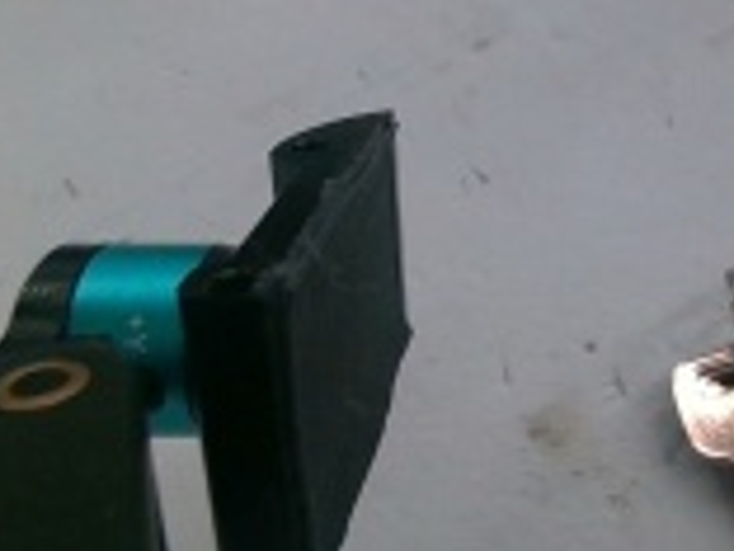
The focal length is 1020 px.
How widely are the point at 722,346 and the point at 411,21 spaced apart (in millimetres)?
110

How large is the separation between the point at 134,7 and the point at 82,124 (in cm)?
3.8

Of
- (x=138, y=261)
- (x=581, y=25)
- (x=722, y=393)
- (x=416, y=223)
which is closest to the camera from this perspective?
(x=138, y=261)

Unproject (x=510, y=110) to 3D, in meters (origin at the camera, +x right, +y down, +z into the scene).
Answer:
(0.032, -0.037, 0.226)

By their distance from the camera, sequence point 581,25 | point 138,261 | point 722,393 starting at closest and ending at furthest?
point 138,261
point 722,393
point 581,25

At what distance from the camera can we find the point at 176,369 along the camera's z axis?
0.281ft

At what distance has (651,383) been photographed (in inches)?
7.26

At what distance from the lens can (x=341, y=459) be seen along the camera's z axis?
0.294 feet

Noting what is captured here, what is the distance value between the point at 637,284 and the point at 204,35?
0.117 meters

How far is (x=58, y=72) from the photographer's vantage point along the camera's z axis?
0.239 metres

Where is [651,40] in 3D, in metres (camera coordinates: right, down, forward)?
(0.068, -0.057, 0.237)

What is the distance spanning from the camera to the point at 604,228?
0.675 ft

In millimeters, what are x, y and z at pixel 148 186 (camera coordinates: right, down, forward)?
(-43, -19, 219)

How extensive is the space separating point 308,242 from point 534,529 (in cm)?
10.3

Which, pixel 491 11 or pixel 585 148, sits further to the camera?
pixel 491 11

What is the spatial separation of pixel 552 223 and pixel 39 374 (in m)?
0.144

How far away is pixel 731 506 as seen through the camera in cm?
17.0

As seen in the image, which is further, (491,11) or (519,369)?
(491,11)

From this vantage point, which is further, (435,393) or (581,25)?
(581,25)

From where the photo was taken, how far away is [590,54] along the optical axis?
0.235 metres

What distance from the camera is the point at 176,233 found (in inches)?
8.32

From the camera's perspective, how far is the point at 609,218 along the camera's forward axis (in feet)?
0.678
